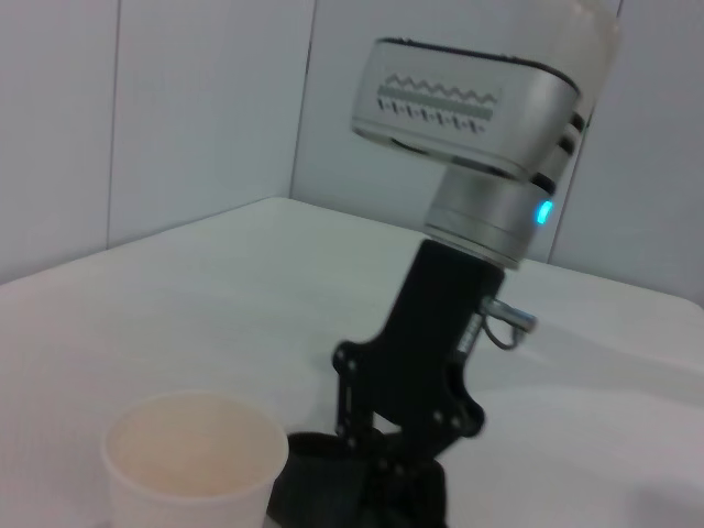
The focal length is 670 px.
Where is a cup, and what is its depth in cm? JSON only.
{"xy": [193, 462], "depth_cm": 29.3}
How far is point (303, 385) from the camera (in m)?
0.482
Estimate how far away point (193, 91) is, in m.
0.739
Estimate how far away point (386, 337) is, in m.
0.322
